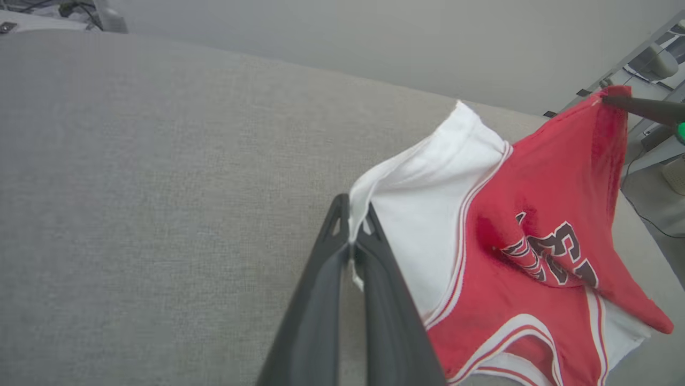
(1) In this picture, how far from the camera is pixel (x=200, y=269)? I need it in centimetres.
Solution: About 20.8 cm
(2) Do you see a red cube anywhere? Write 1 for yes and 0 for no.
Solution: 0
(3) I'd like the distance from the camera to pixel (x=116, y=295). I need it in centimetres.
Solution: About 18.5 cm
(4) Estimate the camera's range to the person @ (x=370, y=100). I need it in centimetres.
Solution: Can't see any person
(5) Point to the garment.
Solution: (x=535, y=215)
